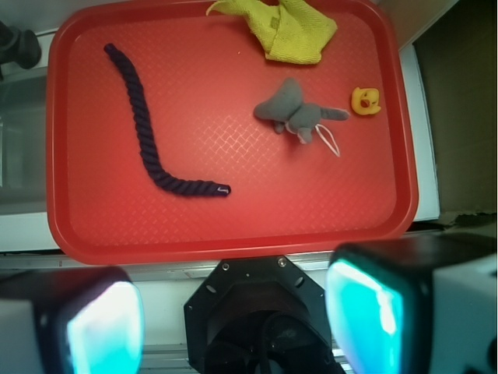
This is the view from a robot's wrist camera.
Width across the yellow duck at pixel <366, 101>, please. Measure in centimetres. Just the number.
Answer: 3.0
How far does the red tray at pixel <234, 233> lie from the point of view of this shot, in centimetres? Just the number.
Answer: 28.6
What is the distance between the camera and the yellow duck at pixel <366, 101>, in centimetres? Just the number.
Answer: 27.9
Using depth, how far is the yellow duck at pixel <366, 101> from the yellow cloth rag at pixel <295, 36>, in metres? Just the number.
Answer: 0.109
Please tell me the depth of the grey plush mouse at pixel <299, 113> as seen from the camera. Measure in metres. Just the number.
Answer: 0.258
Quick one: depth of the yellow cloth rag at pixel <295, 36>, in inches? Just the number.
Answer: 11.1
